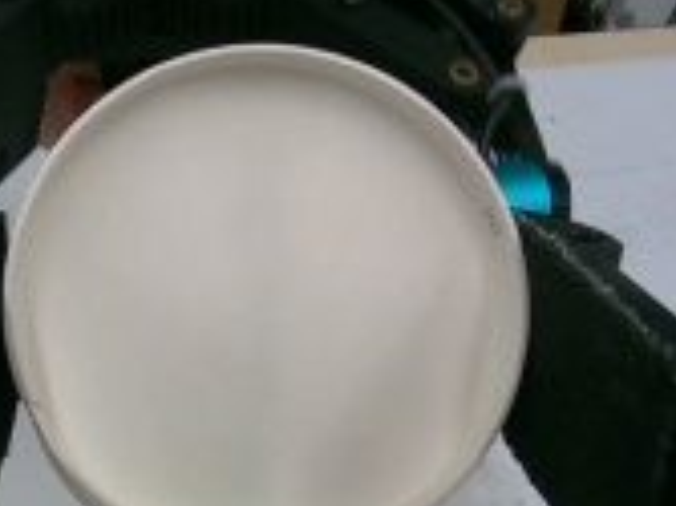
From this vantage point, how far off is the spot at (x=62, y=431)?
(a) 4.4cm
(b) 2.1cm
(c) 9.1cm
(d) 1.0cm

(c) 9.1cm

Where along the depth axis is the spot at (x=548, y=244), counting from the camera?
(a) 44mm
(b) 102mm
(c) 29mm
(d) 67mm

(b) 102mm

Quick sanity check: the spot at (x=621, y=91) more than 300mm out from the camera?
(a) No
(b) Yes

(b) Yes

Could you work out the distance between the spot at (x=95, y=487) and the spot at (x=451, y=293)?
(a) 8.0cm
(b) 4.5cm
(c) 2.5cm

(b) 4.5cm

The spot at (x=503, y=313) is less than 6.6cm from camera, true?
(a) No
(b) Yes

(a) No

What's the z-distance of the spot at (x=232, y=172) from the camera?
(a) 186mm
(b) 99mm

(b) 99mm

